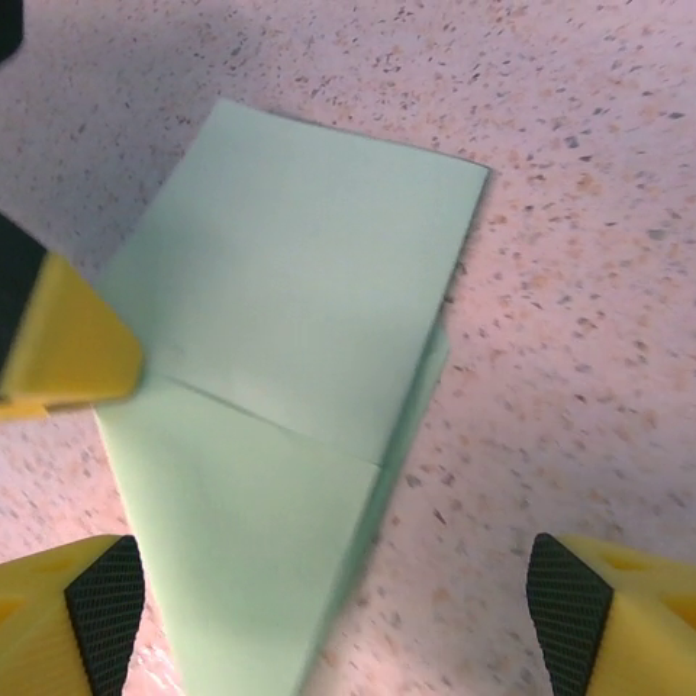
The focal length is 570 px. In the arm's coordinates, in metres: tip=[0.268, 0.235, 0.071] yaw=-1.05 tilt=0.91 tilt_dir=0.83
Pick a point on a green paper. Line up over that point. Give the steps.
Green paper: at (277, 283)
Where the gripper would land: (424, 573)
Gap right in the picture ~ -0.043 m
Gap up in the picture ~ 0.092 m
Picture right, in the arm's axes = (cos(yaw), sin(yaw)) = (cos(-1.05), sin(-1.05)) = (0.498, -0.867)
Picture up, in the arm's axes = (-sin(yaw), cos(yaw)) = (0.867, 0.498)
Move = gap right * picture right + gap up * picture up = -0.043 * (0.498, -0.867) + 0.092 * (0.867, 0.498) = (0.058, 0.083) m
Goal = tip + move = (0.268, 0.235) + (0.058, 0.083) = (0.326, 0.318) m
Length of the move = sqrt(0.058**2 + 0.083**2) = 0.101 m
Lined up to begin with (within 0.02 m)? 0.101 >= 0.02, so no
